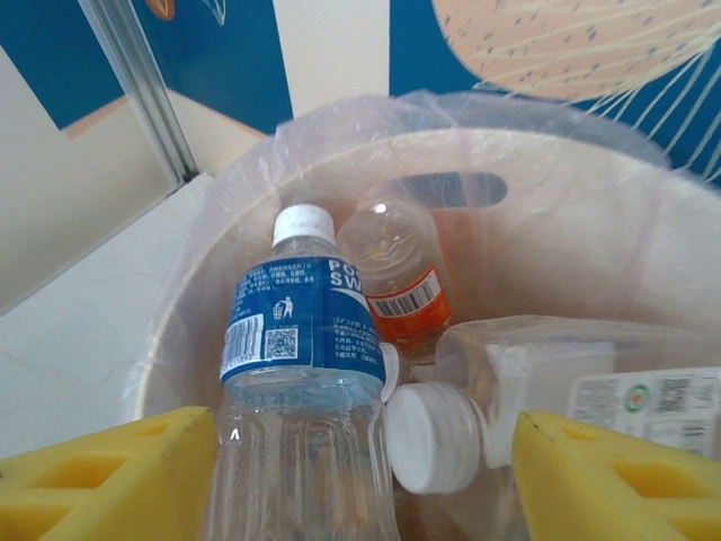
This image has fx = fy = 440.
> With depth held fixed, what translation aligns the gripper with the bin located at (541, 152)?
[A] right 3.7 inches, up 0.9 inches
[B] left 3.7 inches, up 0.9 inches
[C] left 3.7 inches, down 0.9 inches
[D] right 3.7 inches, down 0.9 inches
A
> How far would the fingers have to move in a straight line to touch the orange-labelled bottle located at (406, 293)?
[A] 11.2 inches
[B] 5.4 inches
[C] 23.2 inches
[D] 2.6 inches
B
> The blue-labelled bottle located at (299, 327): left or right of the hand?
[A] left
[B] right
A
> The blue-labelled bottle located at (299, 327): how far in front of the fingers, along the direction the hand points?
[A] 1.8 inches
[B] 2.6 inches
B
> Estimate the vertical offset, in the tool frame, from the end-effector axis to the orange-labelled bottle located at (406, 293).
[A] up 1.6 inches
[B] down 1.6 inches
B
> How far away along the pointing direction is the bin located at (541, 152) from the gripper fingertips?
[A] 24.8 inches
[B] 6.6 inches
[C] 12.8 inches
B
